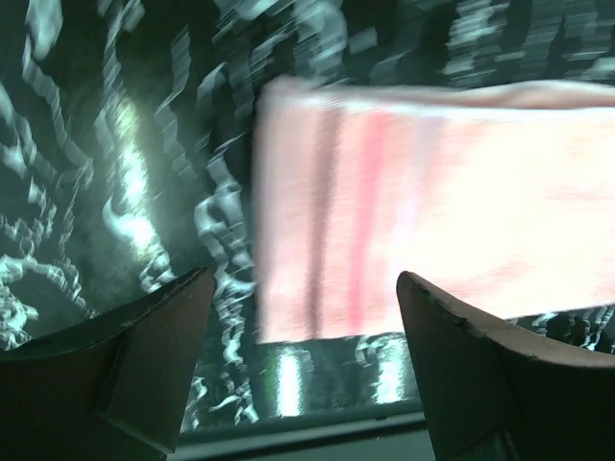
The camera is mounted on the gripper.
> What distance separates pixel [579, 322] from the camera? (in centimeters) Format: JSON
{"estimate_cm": 35.6}
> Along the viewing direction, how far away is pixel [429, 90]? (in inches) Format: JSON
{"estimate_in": 9.5}
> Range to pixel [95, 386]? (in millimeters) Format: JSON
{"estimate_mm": 70}
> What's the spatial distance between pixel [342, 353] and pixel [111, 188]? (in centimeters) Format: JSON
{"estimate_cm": 21.0}
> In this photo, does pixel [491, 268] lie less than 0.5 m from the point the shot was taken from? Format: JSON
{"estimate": true}
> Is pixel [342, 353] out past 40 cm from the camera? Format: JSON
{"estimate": false}
